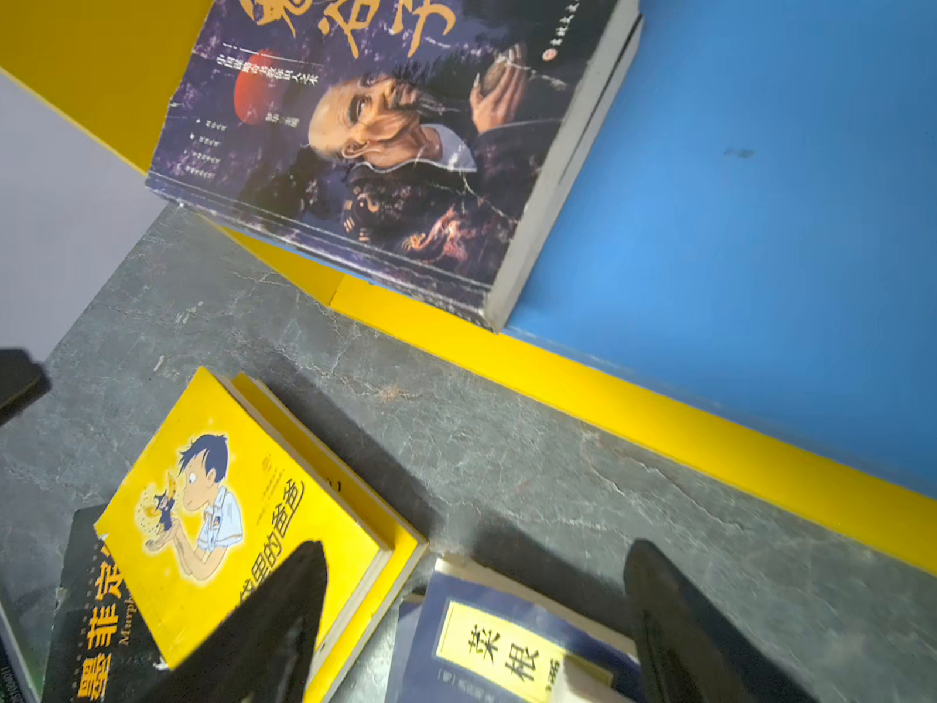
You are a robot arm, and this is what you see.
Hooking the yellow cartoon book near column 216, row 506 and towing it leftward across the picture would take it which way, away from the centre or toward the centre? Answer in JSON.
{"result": "away from the centre"}
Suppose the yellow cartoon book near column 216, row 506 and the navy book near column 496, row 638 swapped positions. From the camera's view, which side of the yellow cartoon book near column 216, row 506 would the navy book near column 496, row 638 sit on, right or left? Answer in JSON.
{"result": "left"}
